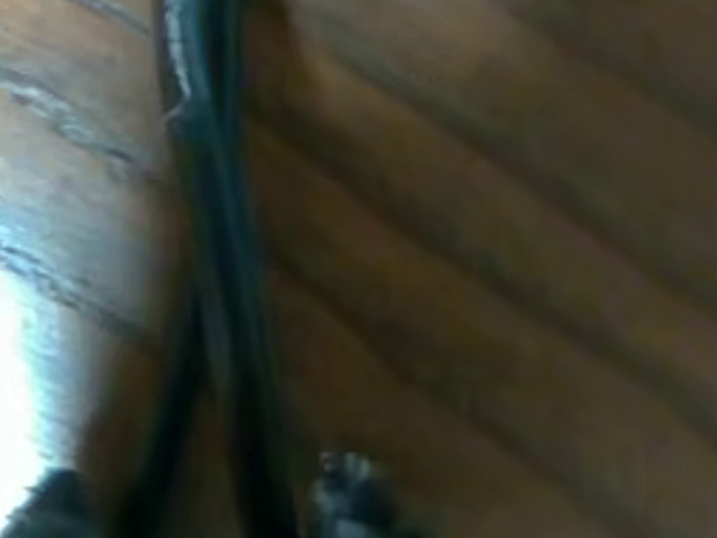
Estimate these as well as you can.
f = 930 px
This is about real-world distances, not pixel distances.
Prompt: Measure the spot at (172, 18) to the spot at (41, 314), straight line.
Response: Roughly 1.3 inches

Prompt: how far away is the spot at (567, 61) from the camera in this shot
Response: Roughly 3.7 inches

Prompt: From where this photo was taken, how far away is the spot at (638, 126)?
Response: Roughly 3.7 inches

Prompt: Length of the straight line joining the spot at (692, 220) and the spot at (342, 61)?
Response: Roughly 1.5 inches

Prompt: Let me know the depth of the spot at (172, 18).
Response: Roughly 3.4 inches

Prompt: What's the range from the camera to the spot at (41, 314)?
Response: Roughly 3.6 inches

